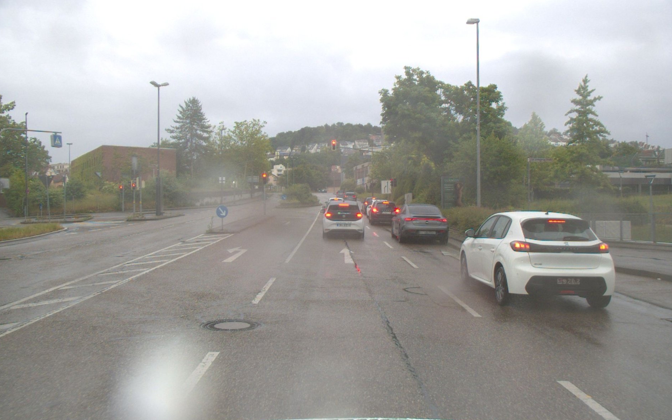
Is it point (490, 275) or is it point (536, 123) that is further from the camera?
point (536, 123)

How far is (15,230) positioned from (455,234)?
1991cm

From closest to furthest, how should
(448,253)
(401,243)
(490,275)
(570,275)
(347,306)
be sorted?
(570,275) < (347,306) < (490,275) < (448,253) < (401,243)

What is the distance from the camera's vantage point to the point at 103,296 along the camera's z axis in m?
9.45

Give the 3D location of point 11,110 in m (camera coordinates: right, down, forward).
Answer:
(-13.88, -4.06, 24.73)

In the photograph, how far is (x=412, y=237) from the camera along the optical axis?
2194 centimetres

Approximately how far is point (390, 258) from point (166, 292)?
780cm

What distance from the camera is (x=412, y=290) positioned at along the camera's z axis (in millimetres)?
10500

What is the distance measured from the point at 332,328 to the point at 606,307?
442cm

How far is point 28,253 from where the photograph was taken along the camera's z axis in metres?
17.6

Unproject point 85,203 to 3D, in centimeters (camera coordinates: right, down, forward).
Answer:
(-2818, -70, 6495)

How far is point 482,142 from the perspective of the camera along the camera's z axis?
31.9 m

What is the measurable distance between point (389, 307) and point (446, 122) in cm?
2969

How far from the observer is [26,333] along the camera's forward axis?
6.80 meters

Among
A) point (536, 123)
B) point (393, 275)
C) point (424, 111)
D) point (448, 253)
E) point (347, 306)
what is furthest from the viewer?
point (536, 123)

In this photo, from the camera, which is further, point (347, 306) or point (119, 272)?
point (119, 272)

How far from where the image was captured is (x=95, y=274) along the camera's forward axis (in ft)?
40.2

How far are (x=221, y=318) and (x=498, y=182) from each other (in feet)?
81.1

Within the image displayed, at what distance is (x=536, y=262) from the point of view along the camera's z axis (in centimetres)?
845

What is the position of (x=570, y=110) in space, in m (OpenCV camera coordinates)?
(18.32, -7.44, 44.79)

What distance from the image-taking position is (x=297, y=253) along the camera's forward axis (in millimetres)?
17885

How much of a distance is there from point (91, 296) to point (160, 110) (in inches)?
1536

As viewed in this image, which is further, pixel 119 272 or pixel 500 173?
pixel 500 173
